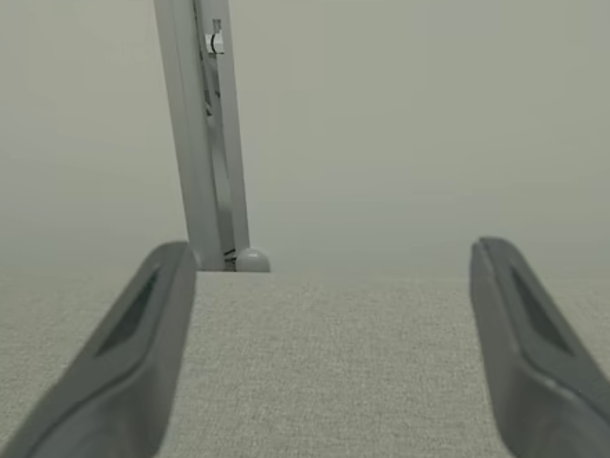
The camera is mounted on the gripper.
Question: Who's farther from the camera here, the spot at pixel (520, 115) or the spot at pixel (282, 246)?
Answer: The spot at pixel (282, 246).

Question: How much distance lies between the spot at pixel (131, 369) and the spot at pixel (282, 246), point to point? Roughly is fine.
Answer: Roughly 70 cm.

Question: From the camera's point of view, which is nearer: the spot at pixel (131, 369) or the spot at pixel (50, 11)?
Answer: The spot at pixel (131, 369).

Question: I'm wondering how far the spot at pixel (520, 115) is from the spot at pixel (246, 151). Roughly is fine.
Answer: Roughly 29 cm.

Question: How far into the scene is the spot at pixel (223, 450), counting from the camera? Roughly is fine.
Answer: Roughly 31 cm.

